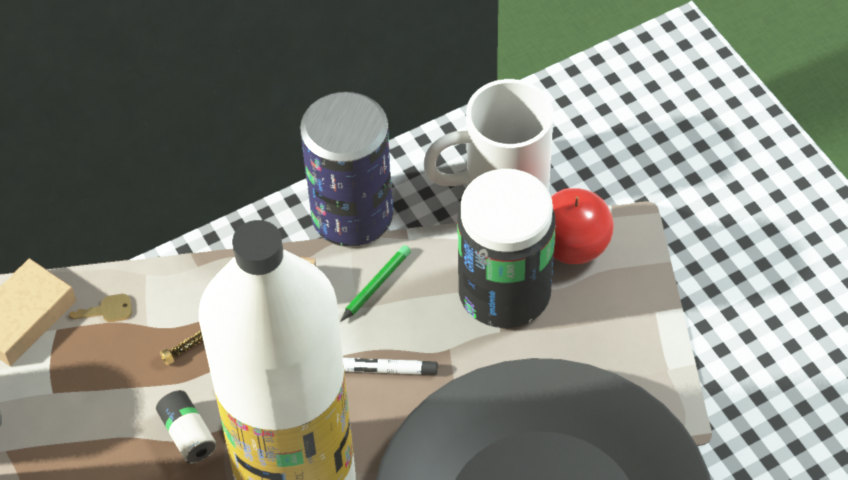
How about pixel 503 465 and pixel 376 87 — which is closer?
pixel 503 465

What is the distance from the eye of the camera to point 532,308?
1471 mm

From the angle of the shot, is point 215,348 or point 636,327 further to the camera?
point 636,327

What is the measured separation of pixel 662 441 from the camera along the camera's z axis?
1.412 meters

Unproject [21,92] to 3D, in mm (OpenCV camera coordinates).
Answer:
(-385, -141, 1845)

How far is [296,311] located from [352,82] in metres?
0.935

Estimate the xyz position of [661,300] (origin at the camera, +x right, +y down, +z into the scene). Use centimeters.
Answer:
(18.5, 4.7, 150.1)

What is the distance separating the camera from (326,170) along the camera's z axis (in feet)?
4.763

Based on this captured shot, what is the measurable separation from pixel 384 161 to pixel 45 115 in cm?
54.3

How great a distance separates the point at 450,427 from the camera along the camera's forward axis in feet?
4.679

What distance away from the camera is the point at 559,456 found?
1.421m

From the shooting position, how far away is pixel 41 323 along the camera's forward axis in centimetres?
148.4

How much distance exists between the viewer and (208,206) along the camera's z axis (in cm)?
213.6

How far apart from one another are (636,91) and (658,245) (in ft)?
0.521

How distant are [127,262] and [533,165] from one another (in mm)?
331

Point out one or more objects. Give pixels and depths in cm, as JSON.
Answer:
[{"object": "bottle", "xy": [277, 362], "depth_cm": 120.1}, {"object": "mug", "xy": [503, 124], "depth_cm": 155.4}]

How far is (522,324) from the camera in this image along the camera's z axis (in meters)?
1.483

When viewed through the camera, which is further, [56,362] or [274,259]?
[56,362]
